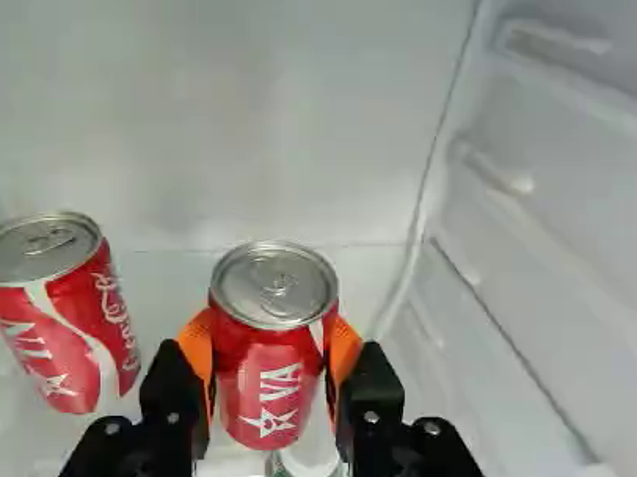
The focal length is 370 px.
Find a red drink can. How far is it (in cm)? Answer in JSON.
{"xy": [272, 292], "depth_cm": 16.8}
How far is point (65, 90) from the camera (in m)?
0.276
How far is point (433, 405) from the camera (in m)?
0.357
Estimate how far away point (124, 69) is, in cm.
27.4
